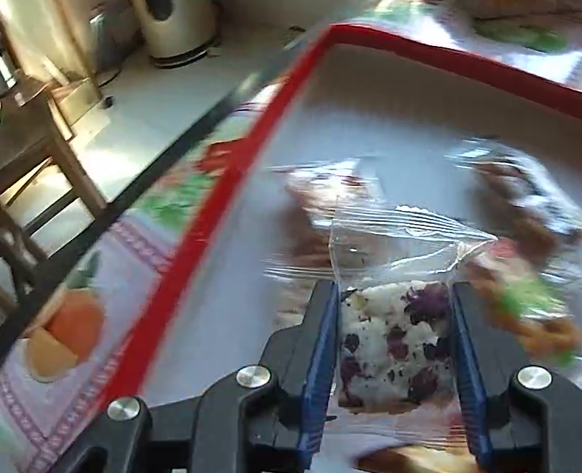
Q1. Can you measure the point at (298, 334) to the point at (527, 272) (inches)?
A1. 4.9 inches

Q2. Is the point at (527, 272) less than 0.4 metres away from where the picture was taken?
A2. yep

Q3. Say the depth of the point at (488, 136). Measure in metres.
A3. 0.229 metres

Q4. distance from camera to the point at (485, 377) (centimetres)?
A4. 7.8 centimetres

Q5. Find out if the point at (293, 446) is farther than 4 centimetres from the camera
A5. yep

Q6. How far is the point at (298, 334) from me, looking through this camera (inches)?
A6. 4.0 inches

